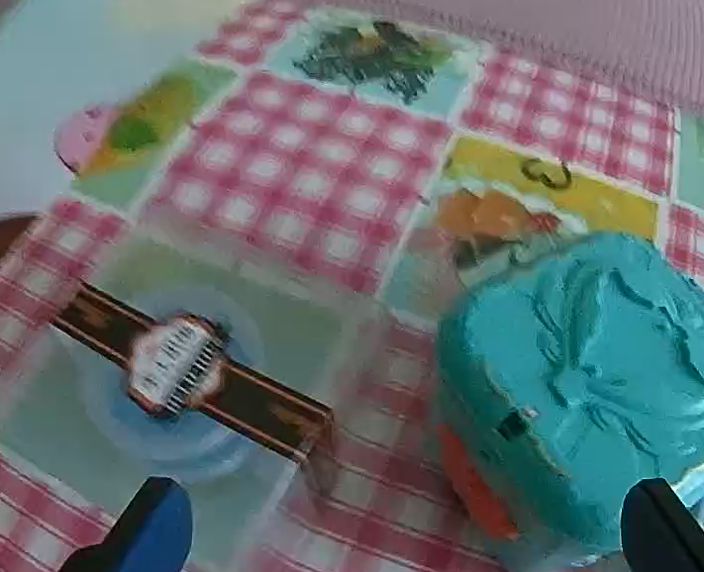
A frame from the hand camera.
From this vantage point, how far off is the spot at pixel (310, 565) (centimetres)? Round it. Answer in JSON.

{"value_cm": 20}

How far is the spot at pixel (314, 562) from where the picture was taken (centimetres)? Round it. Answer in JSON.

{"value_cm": 20}

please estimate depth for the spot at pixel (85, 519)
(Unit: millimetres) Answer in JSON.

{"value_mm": 206}

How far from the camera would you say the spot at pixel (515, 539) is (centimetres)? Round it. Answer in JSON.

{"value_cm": 17}

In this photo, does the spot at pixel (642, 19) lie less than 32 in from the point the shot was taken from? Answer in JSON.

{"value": true}

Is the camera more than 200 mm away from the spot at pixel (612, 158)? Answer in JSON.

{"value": true}

